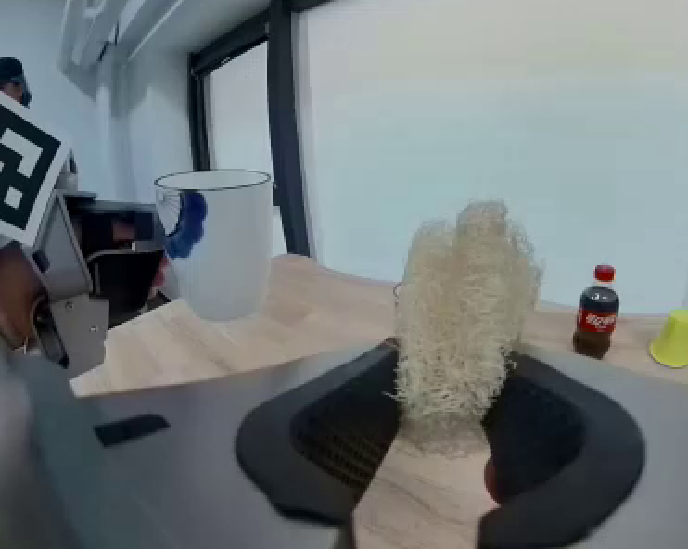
In three-dimensional space, how far apart are the spot at pixel [269, 114] and the spot at pixel [201, 39] (centimetres)?
approximately 77.8 centimeters

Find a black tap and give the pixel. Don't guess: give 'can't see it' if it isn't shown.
can't see it

The spot at pixel [659, 247] closer than the cup at [221, 240]? (Y/N)
Don't guess: give 'can't see it' if it isn't shown.
N

Tell me the distance from the viewpoint to the spot at pixel [256, 89]. In centimetres, please.
approximately 121.3 centimeters

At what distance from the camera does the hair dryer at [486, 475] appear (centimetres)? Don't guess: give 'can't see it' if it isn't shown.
can't see it

